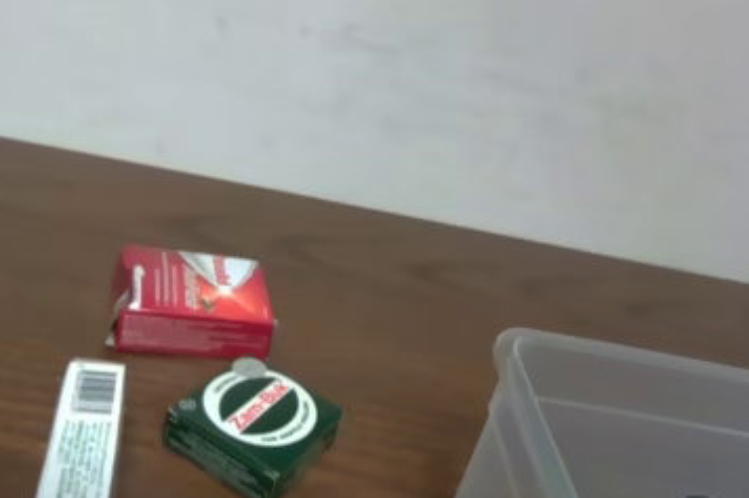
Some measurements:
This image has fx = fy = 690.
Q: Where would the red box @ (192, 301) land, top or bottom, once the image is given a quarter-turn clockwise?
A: top
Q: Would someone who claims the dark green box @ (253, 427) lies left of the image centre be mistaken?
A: no
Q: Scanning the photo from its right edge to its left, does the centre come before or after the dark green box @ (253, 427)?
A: before
